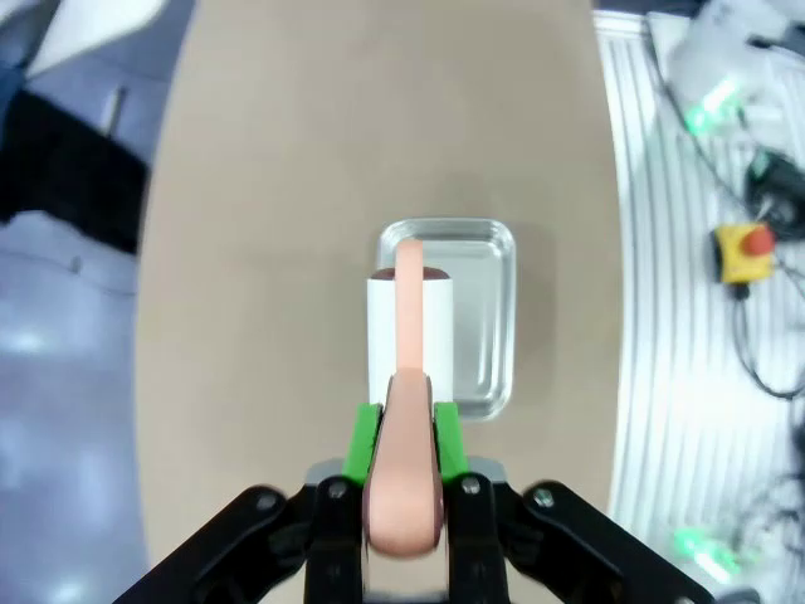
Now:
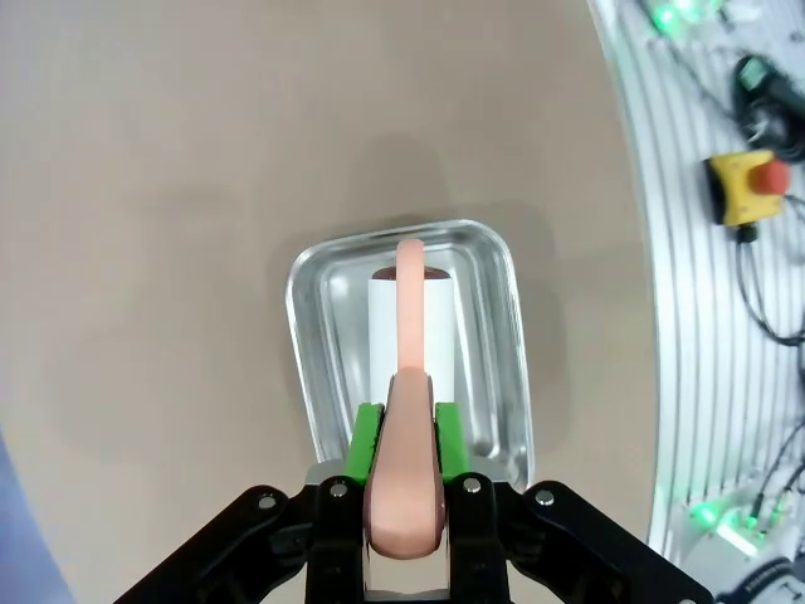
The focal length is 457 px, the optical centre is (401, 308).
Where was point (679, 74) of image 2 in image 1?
[699, 164]
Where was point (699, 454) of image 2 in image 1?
[684, 481]
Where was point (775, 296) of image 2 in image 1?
[770, 353]
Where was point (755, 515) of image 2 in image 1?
[734, 550]
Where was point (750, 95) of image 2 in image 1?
[756, 181]
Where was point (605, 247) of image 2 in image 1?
[592, 264]
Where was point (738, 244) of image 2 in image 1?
[735, 303]
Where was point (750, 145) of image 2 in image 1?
[756, 224]
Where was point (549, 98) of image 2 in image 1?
[567, 164]
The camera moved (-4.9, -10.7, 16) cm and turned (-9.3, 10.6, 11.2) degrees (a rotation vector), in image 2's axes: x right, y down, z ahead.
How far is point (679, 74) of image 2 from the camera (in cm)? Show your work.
In image 1: (699, 164)
Lens distortion: too large to triangulate
Estimated depth ≈ 42.8 cm
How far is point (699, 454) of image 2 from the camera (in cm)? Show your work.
In image 1: (684, 481)
Lens distortion: too large to triangulate
Estimated depth ≈ 48.0 cm
